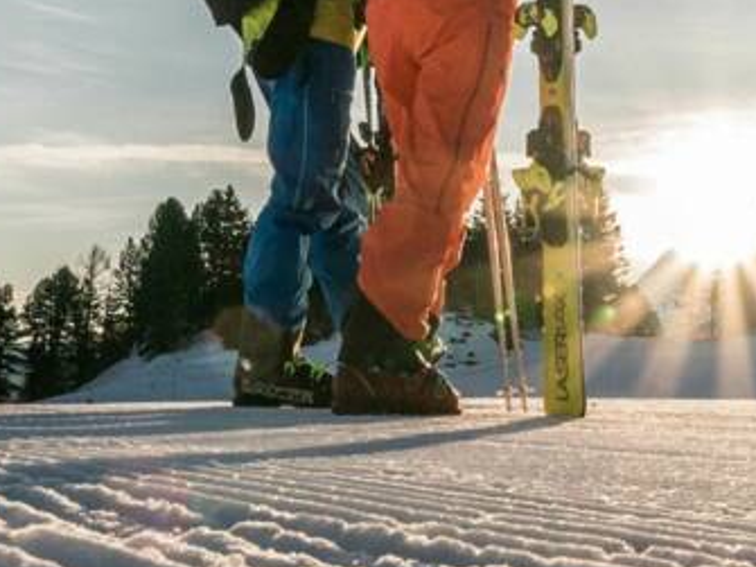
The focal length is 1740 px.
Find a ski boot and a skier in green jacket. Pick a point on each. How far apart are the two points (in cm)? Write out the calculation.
Ski boot: pixel (387, 371), depth ≈ 370.0 cm
Skier in green jacket: pixel (308, 77), depth ≈ 397.9 cm
Gap in the image plane ≈ 69.6 cm
Depth gap = 397.9 - 370.0 = 27.9 cm
Straight-line distance = sqrt(gap in the image plane^2 + depth gap^2) = sqrt(69.6^2 + 27.9^2) = 75.0 cm
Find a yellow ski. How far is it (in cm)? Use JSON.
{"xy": [556, 55], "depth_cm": 400.6}
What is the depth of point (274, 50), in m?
3.887
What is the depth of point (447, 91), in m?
3.535
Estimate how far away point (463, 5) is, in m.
3.510
